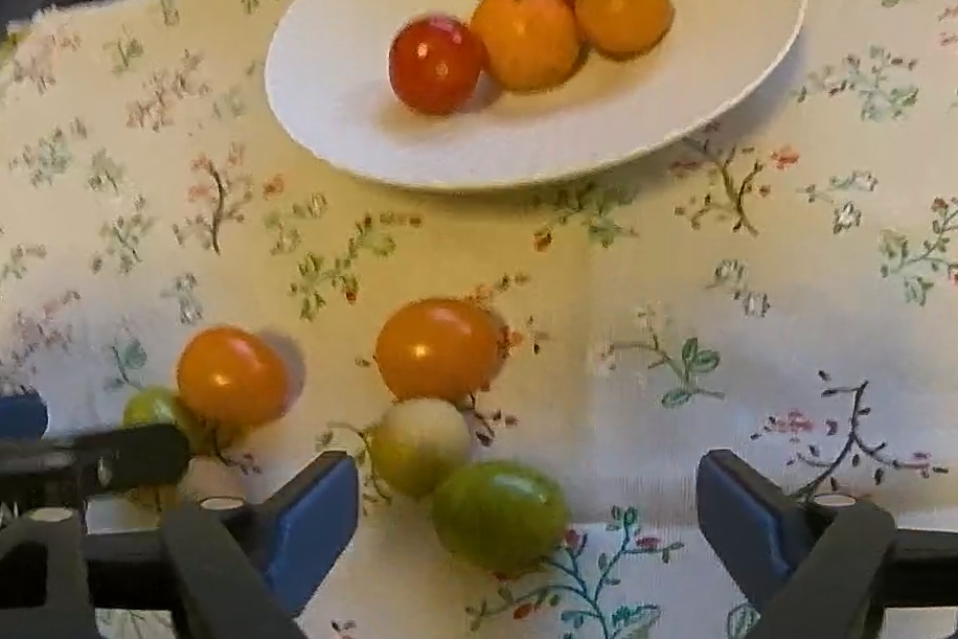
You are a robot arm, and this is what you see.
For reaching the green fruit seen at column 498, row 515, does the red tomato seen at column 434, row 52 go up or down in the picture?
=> Down
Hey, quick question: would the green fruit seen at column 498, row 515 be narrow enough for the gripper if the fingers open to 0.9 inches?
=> No
